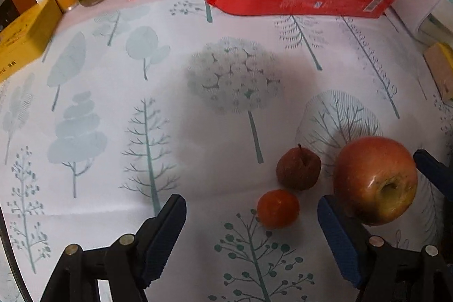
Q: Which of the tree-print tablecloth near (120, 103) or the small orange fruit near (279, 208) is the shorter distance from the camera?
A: the small orange fruit
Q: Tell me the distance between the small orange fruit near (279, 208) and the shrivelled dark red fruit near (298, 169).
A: 0.029 m
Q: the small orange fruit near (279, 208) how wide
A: 0.028 m
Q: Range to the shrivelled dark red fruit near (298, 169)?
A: 0.133 m
